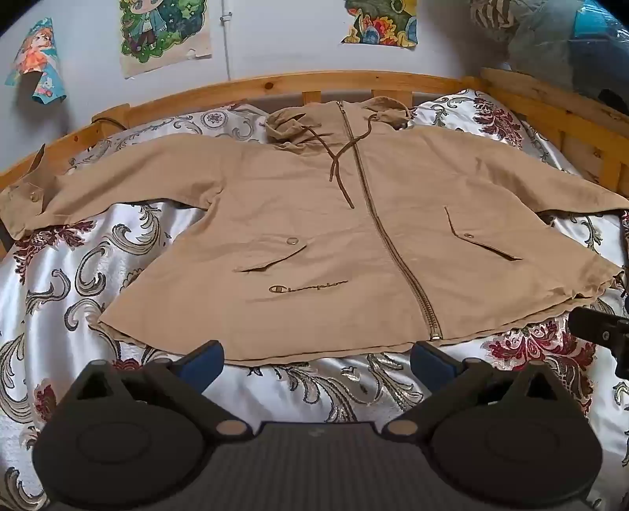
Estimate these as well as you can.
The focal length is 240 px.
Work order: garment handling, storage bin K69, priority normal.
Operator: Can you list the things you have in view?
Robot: I can see a tan jacket, a shiny patterned cover, a wooden bed frame, colourful pictures on the wall, some plastic-wrapped items and my own gripper.
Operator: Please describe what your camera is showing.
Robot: A tan zip-up jacket is spread out on a shiny silver-white cover with dark red and grey swirls, in front of a curved wooden rail and a pale wall with colourful pictures, with my dark gripper at the bottom.
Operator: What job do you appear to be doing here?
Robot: I seem to be handling a piece of clothing laid out flat, perhaps to fold it.
Operator: How far is the wooden bed rail at x=275, y=85 from where the picture was taken in centimetres? Round it. Don't use digits.
Robot: Fifty-four centimetres.
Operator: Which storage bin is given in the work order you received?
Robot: Bin K69
Operator: From where this photo was taken, how far away is the tan zip-up hooded jacket at x=315, y=220 in centimetres? Round it. Don't use digits.
Robot: Thirty-seven centimetres.
